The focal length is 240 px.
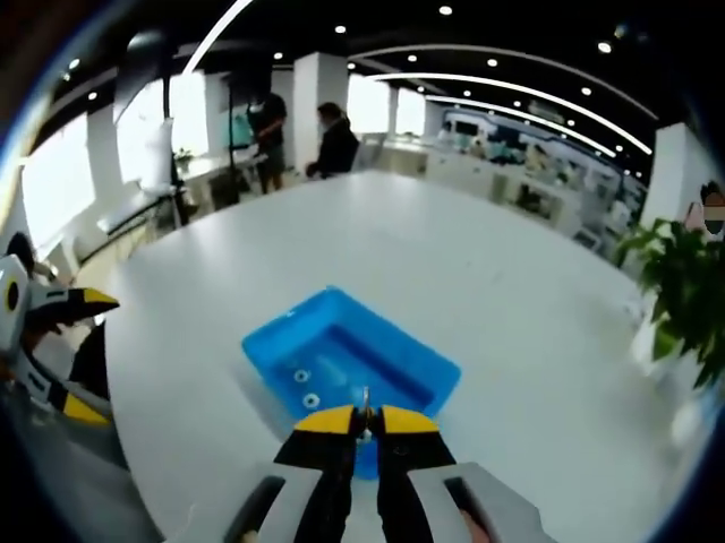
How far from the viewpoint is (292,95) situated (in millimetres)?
2949

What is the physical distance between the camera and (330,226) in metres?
0.53

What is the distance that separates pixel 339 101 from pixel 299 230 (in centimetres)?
373.8

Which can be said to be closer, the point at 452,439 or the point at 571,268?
the point at 452,439

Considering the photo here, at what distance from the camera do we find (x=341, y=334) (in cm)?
27.9

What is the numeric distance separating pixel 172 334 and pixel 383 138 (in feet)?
6.42

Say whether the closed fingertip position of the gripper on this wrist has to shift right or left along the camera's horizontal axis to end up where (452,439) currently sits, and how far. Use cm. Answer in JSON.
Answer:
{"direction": "right", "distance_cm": 7.9}

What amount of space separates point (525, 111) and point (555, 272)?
547.7cm

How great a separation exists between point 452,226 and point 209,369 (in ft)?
1.94

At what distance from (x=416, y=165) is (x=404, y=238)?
3.55 m

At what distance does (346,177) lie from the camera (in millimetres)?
942

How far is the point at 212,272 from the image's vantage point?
0.38 m

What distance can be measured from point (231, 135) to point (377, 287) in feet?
5.47

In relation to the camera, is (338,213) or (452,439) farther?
(338,213)

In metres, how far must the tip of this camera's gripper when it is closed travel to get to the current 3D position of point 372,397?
0.11

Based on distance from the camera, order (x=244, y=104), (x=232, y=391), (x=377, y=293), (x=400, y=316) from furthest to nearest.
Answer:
1. (x=244, y=104)
2. (x=377, y=293)
3. (x=400, y=316)
4. (x=232, y=391)

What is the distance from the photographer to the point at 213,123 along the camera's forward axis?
2607 millimetres

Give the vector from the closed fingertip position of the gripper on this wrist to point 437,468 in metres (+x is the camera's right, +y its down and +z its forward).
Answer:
(0.017, -0.009, -0.073)

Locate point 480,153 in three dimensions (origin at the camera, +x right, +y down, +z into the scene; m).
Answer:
(2.479, -2.899, 4.144)

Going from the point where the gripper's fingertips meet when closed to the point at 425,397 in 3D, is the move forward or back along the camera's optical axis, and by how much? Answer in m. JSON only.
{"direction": "forward", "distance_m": 0.092}

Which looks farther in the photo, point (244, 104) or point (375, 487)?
point (244, 104)

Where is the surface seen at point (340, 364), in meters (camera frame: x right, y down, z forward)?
(-0.027, 0.083, 0.250)

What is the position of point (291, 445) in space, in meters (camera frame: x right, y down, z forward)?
(-0.025, 0.053, 0.065)

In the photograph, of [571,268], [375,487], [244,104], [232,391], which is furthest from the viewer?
[244,104]

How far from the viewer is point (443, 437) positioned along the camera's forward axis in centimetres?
18.8

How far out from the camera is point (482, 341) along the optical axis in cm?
28.5

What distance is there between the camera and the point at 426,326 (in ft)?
1.00
